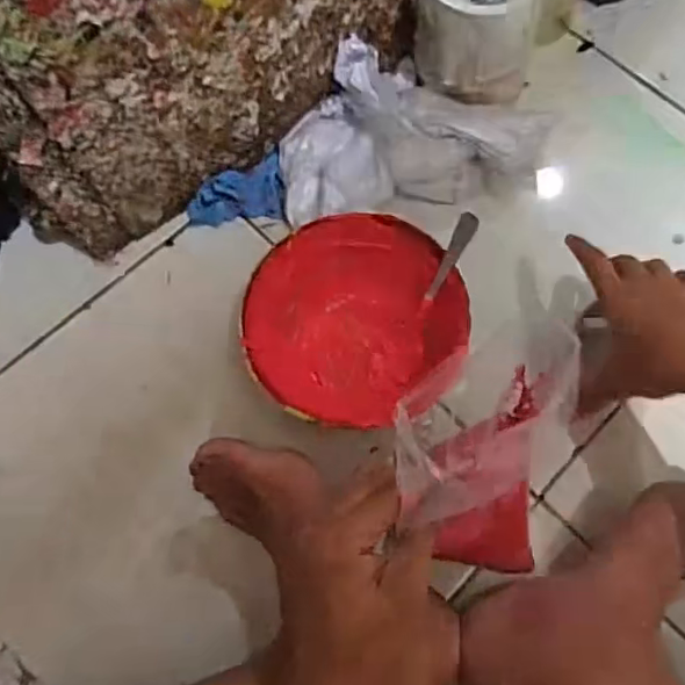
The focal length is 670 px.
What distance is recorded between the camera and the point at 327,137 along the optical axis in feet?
2.012

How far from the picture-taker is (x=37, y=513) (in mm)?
574

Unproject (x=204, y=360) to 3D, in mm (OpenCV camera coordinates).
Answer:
(-119, 14, 609)

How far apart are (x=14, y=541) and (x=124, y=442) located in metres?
0.106

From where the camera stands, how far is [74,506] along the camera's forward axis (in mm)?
573

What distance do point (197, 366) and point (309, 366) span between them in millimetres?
120

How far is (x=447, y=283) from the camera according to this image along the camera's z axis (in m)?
0.527

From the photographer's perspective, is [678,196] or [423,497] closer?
[423,497]

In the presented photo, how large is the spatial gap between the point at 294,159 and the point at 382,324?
18.8cm

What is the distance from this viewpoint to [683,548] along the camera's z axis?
1.484ft

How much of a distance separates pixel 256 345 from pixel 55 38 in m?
0.242

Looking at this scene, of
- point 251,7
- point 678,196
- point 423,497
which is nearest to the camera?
point 423,497

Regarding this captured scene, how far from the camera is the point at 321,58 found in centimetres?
59.2

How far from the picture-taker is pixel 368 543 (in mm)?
358

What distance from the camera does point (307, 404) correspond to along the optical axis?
539 mm

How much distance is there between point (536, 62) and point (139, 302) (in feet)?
1.541

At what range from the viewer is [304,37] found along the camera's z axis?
0.558 metres

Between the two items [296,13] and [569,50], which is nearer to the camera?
[296,13]

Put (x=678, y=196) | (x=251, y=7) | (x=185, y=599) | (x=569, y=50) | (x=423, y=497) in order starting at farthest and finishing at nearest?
1. (x=569, y=50)
2. (x=678, y=196)
3. (x=185, y=599)
4. (x=251, y=7)
5. (x=423, y=497)

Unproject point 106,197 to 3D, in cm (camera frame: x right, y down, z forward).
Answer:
(-19.2, -12.0, 56.6)

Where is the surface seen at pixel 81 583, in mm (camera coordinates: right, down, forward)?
(-197, 183, 553)

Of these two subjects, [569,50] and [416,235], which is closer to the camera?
[416,235]

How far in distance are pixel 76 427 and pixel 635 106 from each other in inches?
23.86
